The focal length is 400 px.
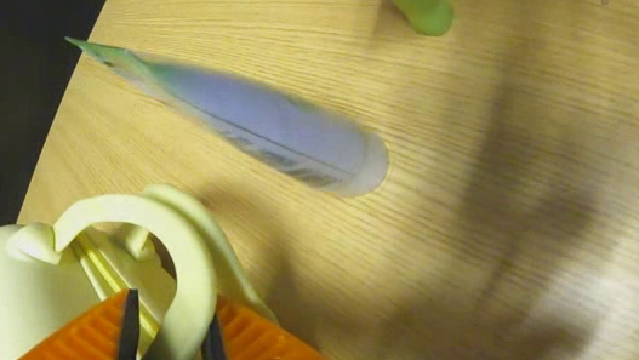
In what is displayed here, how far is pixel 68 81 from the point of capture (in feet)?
1.54

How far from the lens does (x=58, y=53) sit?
1.422ft

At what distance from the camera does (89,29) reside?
454 mm

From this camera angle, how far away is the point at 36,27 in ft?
1.26

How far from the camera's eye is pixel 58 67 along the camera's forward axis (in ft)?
1.46

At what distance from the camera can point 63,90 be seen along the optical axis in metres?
0.47

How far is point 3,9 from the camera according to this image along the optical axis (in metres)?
0.33

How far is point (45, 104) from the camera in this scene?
45.4 centimetres

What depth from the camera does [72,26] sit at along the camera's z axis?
42.9 cm
